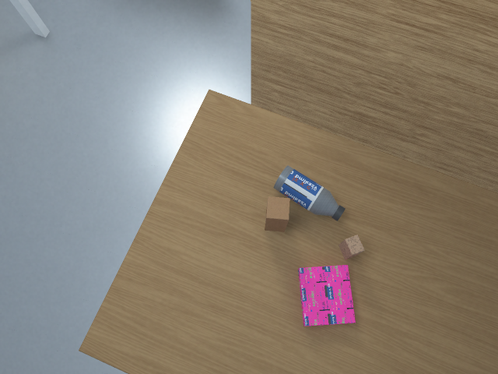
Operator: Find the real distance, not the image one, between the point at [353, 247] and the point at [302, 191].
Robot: 143 mm.
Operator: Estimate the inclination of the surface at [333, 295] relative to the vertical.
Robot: 90°.
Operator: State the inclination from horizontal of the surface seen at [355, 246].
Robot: 0°.
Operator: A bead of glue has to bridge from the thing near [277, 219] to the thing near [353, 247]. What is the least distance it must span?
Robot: 111 mm.
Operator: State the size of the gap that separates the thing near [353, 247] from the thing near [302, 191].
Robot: 42 mm.
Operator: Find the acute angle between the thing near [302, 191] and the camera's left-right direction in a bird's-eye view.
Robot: 34°.
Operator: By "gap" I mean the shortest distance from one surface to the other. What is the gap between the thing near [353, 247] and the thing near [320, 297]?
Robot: 12 mm.
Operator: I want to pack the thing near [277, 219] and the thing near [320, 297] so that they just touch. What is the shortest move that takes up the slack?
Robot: 78 mm.
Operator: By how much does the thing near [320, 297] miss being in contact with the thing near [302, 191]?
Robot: 86 mm.
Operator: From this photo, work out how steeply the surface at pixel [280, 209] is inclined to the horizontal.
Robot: 0°.
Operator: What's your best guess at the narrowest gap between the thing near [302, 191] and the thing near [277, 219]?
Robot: 23 mm.
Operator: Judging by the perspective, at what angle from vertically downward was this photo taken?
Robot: 18°.
